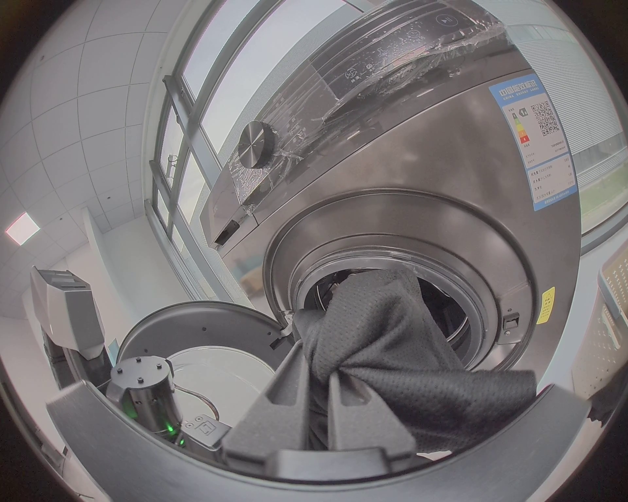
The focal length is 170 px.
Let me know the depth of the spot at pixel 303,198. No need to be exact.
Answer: approx. 8 inches
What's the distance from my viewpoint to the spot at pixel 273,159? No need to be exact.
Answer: approx. 7 inches
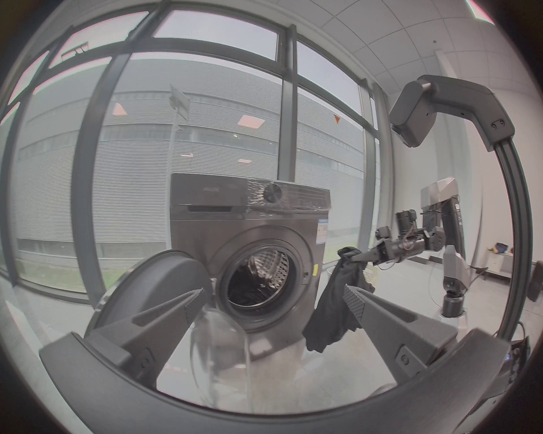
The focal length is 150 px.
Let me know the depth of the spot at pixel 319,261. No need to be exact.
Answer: approx. 24 inches
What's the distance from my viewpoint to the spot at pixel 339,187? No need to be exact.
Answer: approx. 64 inches
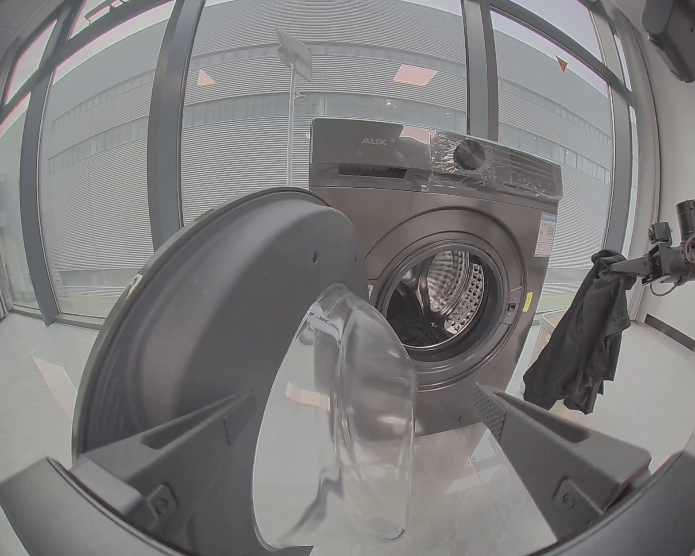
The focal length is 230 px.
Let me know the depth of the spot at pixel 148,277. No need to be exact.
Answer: approx. 3 inches
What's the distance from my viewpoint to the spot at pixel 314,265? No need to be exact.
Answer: approx. 7 inches
